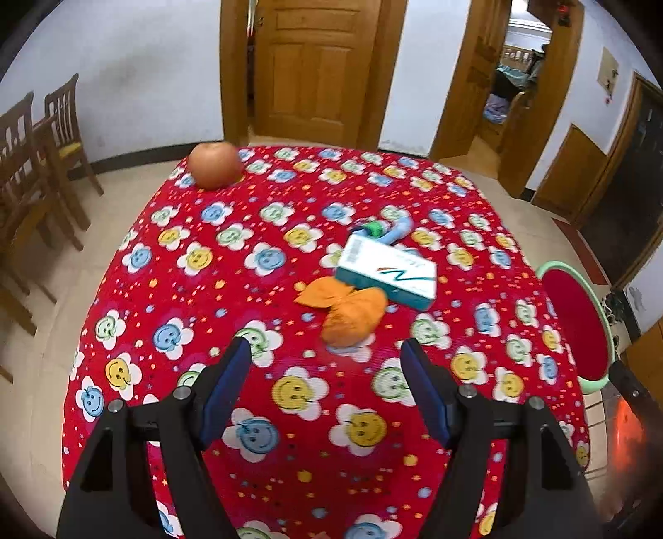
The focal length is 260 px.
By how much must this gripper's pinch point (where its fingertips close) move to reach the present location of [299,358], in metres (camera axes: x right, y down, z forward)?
(-0.022, 0.028, 0.053)

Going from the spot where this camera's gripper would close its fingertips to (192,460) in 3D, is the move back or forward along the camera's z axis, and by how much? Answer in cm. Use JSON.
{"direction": "back", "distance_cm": 8.6}

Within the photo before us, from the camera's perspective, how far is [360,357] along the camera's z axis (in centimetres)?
18.7

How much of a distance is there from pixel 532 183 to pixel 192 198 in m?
2.371

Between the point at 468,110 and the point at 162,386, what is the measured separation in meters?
2.386

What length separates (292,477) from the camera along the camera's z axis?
12.6 centimetres

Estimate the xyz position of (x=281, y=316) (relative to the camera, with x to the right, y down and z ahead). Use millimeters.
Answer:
(-38, 35, 204)

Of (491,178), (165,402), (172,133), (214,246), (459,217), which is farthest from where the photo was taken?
(491,178)

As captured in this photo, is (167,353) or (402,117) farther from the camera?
(402,117)

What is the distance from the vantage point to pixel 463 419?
0.062m

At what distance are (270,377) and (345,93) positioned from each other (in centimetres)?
171.1

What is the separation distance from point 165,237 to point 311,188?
194 millimetres

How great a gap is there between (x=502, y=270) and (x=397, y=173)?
223 mm

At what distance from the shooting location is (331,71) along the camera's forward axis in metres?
1.244

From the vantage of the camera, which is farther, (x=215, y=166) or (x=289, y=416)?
(x=215, y=166)

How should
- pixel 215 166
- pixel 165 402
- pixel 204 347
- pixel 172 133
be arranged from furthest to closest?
pixel 172 133
pixel 215 166
pixel 204 347
pixel 165 402

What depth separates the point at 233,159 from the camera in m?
0.299

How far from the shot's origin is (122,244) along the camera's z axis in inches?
8.94

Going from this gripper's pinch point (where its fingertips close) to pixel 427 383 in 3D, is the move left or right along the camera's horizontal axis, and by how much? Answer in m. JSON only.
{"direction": "right", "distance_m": 0.036}

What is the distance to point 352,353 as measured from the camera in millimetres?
189

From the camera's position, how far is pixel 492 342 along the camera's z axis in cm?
20.4

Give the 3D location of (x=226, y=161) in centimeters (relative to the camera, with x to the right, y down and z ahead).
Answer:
(-13.2, -14.7, 29.0)

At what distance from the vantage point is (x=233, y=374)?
0.090 metres

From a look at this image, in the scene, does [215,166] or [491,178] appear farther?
[491,178]

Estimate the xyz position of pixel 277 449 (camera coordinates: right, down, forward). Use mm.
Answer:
(-34, 116, 137)

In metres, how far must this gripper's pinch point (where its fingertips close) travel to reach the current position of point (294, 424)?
0.074

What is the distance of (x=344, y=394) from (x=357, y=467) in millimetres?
56
